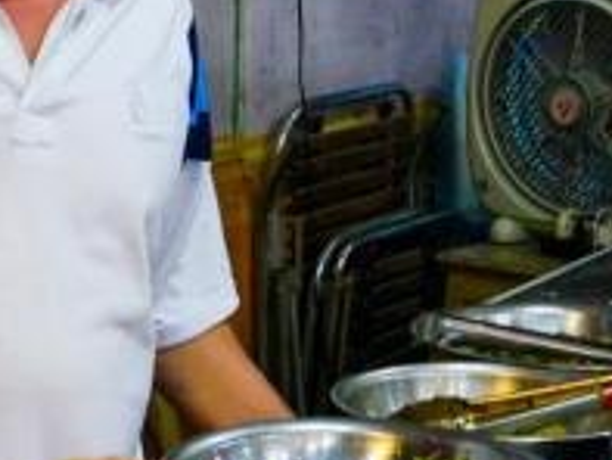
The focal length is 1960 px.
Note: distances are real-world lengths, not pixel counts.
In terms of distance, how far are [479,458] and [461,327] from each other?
653 mm

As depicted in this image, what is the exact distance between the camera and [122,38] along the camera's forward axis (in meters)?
2.02

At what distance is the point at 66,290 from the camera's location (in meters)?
1.90

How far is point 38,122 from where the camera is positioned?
1906mm

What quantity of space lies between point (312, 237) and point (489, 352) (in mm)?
2150

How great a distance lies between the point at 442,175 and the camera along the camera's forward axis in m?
5.42

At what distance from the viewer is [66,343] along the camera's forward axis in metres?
1.89

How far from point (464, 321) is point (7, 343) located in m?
1.00

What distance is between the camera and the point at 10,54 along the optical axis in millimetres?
1914

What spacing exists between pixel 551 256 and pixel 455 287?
27 cm

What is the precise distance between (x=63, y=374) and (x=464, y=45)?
3.78m

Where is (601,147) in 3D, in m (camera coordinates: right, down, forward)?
(0.65, -0.18, 4.36)

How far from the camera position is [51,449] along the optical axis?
1888 mm

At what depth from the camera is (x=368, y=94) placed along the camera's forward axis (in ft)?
16.3

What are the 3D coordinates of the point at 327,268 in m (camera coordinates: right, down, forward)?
(0.05, 0.09, 4.73)

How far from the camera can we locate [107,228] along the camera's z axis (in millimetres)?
1944

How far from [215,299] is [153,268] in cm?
12

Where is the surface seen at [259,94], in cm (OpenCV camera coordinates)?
(-11, -32, 461)
